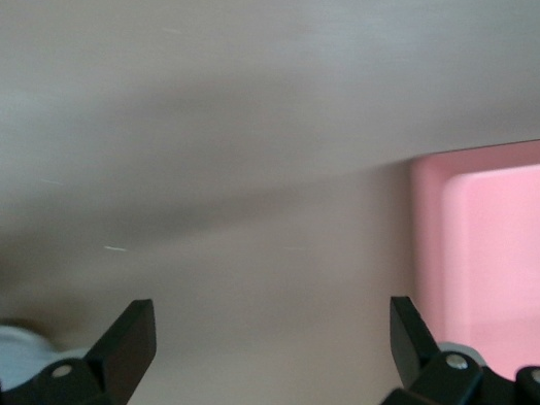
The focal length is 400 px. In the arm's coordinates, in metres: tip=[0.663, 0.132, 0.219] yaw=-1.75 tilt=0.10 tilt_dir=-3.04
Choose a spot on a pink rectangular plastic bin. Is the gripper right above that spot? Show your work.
Pink rectangular plastic bin: at (519, 224)
Going straight down, the gripper lands at: (278, 173)
Gap right in the image: about 0.244 m
Gap up in the image: about -0.060 m
Image right, in the arm's axes = (cos(yaw), sin(yaw)) = (cos(-1.75), sin(-1.75)) = (-0.178, -0.984)
Image up, in the arm's axes = (-sin(yaw), cos(yaw)) = (0.984, -0.178)
Move = gap right * image right + gap up * image up = 0.244 * (-0.178, -0.984) + (-0.060) * (0.984, -0.178) = (-0.102, -0.229) m
Target = tip + move = (0.663, 0.132) + (-0.102, -0.229) = (0.561, -0.097) m
Distance to move = sqrt((-0.102)^2 + (-0.229)^2) = 0.251 m
Lined up (within 0.02 m)? 0.251 >= 0.02, so no
